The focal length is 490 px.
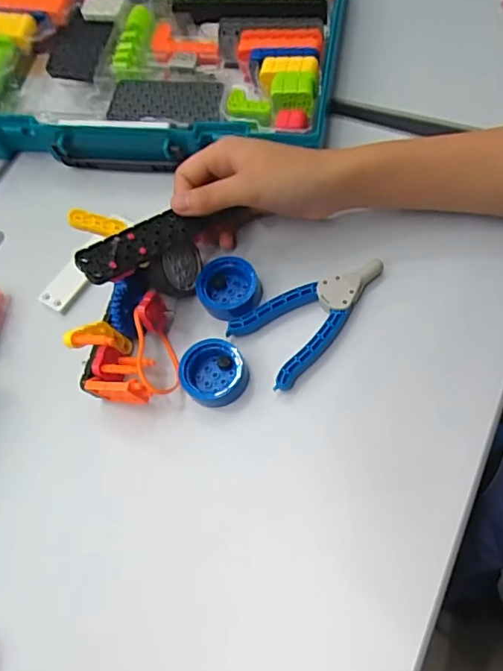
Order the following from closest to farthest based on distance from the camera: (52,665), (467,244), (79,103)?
(52,665)
(467,244)
(79,103)

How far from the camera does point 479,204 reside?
0.39m

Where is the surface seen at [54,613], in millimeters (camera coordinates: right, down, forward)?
(-135, 194, 340)

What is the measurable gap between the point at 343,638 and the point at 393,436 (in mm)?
149

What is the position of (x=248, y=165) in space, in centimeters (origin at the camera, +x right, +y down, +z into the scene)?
(0.2, -12.1, 38.7)

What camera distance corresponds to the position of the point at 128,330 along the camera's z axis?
1.312 ft

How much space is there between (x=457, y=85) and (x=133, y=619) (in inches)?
33.82

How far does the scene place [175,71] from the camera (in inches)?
19.81

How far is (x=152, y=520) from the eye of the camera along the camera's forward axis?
1.197 feet

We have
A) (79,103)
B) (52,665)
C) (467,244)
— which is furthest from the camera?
(79,103)

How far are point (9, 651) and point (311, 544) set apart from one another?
0.697 feet

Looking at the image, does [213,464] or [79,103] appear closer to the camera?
[213,464]

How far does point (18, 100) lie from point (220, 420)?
0.38 m

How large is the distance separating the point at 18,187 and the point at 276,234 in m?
0.25

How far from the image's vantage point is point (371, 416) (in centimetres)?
36.2

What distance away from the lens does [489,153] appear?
1.205 feet

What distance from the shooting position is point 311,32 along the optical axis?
1.609 feet

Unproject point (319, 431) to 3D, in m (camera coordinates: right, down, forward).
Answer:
(0.054, 0.075, 0.366)

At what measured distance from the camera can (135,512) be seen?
1.202ft

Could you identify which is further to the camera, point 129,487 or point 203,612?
point 129,487

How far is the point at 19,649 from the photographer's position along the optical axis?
1.076 feet

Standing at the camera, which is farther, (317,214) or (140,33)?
(140,33)

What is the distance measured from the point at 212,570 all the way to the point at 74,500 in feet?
0.37
